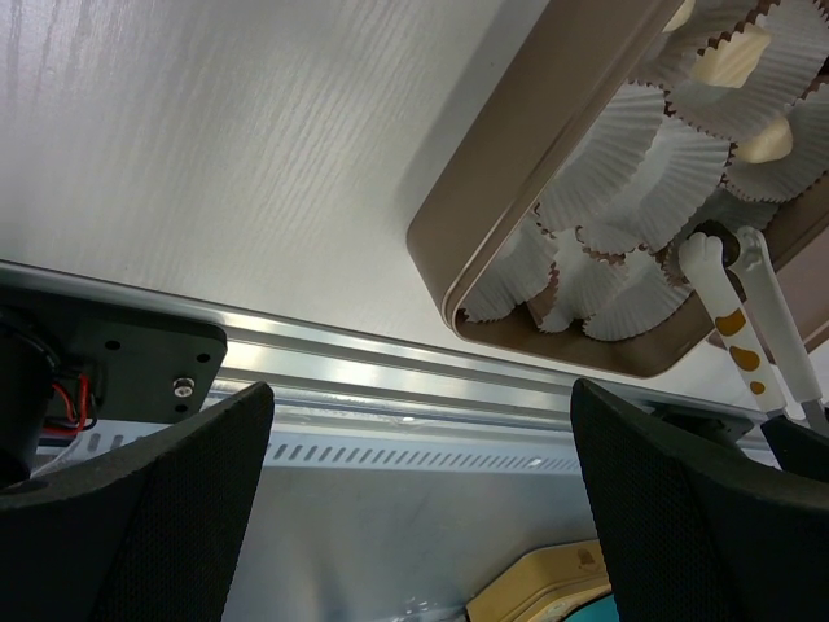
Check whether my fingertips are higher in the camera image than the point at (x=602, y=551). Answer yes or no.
Yes.
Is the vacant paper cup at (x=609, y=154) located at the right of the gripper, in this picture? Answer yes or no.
yes
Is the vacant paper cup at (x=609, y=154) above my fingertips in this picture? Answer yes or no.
Yes.
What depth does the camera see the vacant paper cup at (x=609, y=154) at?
Roughly 23.4 centimeters from the viewpoint.
